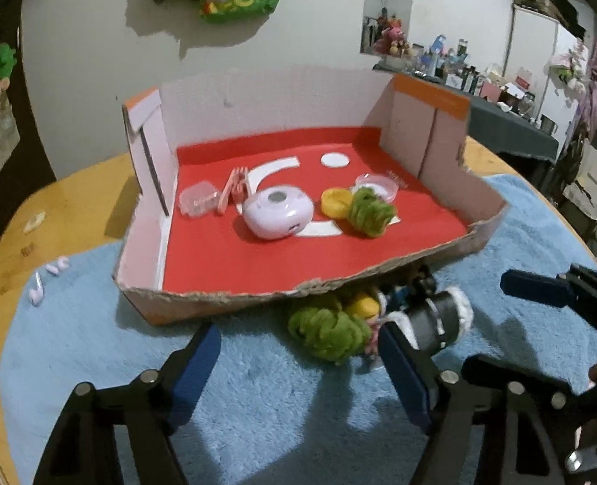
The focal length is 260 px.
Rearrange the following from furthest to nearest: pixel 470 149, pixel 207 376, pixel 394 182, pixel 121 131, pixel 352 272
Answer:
pixel 121 131, pixel 470 149, pixel 394 182, pixel 352 272, pixel 207 376

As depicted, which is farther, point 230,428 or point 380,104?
point 380,104

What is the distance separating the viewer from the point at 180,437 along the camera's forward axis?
0.311ft

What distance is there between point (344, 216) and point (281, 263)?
7.1 cm

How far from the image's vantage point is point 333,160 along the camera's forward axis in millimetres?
286

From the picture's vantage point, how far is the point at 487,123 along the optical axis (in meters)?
0.712

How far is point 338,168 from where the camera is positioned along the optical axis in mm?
274

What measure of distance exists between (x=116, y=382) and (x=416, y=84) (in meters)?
0.375

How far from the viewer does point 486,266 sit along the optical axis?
179 millimetres

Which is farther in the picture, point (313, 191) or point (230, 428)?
point (313, 191)

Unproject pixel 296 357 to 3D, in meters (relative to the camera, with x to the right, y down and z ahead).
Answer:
(-0.001, 0.064, 0.132)

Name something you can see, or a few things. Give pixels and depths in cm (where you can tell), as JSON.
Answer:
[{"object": "cardboard box", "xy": [431, 257]}, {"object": "clear small box", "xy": [200, 199]}, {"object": "lilac round case", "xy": [278, 213], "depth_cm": 17.8}, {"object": "clear lid", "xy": [377, 186]}, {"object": "blue towel", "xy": [256, 407], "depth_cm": 11.2}, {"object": "green fuzzy scrunchie", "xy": [371, 213], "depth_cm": 17.9}]

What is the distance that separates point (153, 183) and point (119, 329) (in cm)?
12.5

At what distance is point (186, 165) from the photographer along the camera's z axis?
0.882 feet

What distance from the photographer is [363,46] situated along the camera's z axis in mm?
1026

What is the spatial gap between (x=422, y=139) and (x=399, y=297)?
0.644 feet

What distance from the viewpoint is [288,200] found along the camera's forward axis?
0.606 feet

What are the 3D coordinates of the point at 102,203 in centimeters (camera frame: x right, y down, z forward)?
(-24.1, -5.2, 24.5)
